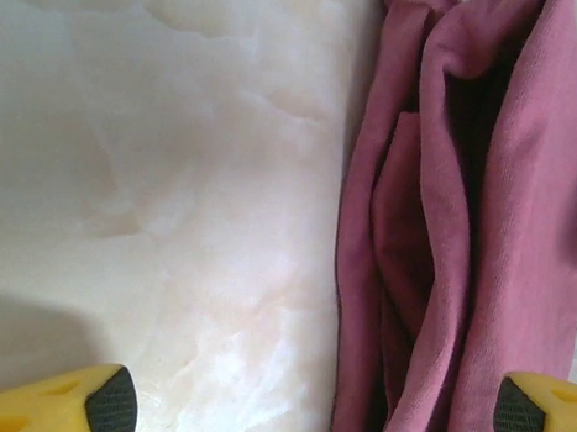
**Report the depth value at the spot at pixel (454, 285).**
126 millimeters

**What's the distance from my viewpoint to the spot at pixel (161, 52)?**
101 millimeters

**How far is the spot at pixel (505, 106) from me, looking through this camera?**
128 millimeters

**Report the depth value at the spot at pixel (223, 82).**
113 millimeters

**What's the distance from my viewpoint to the spot at pixel (131, 252)?**
100 millimeters

**Is the spot at pixel (157, 72) more than 60 millimeters from where the picture was taken?**
Yes

**Tell me how far into the scene the spot at pixel (161, 321) sits, measured from the camera.**
107 millimeters

**How far are the spot at pixel (157, 72) and the spot at pixel (223, 82) from each other?**
17 millimeters

